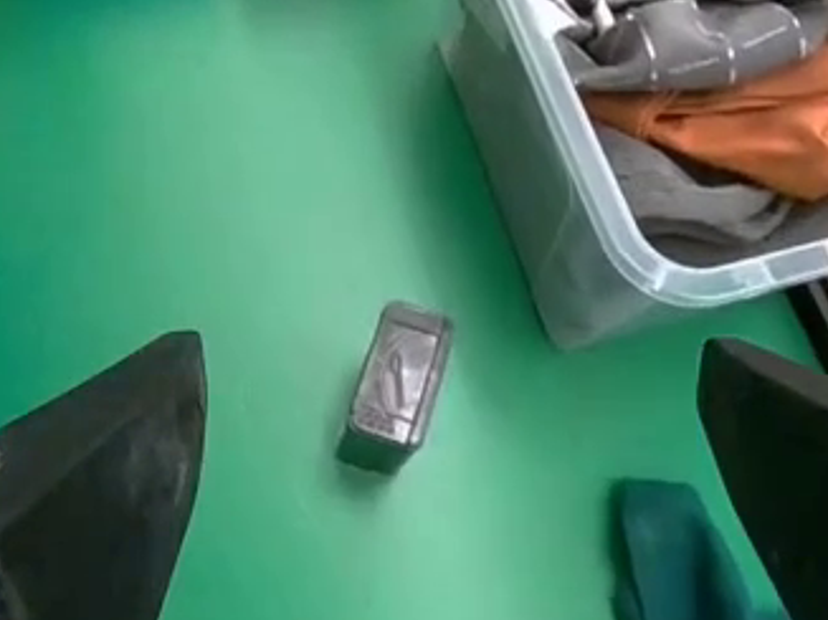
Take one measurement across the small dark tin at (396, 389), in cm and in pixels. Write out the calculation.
True size ~ 3.3 cm
Opposite edges: (357, 378), (437, 402)
Size in the image = sqrt((437 - 357)**2 + (402 - 378)**2) = 84 px
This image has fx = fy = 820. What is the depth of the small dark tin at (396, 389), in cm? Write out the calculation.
Depth = focal length * true size / size in the image = 820 * 3.3 / 84 = 32.2 cm
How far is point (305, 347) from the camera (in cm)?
41.6
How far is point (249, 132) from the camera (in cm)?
46.3
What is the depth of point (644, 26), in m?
0.333
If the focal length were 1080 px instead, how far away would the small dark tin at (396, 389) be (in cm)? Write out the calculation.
Depth = focal length * true size / size in the image = 1080 * 3.3 / 84 = 42.4 cm
